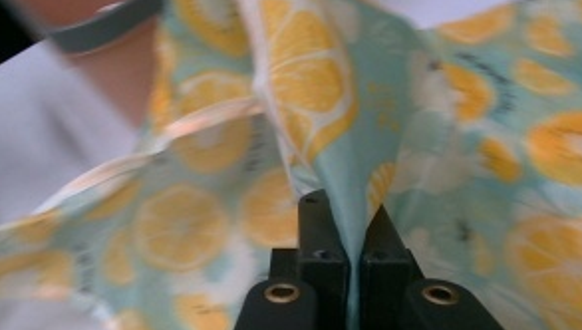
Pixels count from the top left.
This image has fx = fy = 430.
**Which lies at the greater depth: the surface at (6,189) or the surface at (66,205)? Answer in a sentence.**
Given the surface at (6,189) and the surface at (66,205), the farther one from the lens is the surface at (6,189).

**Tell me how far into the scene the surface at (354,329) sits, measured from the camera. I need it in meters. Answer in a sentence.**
Seen from the camera, the surface at (354,329) lies at a depth of 0.078 metres.

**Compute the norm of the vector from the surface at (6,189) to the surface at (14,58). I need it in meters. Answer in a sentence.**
The actual distance between the surface at (6,189) and the surface at (14,58) is close to 0.231 metres.

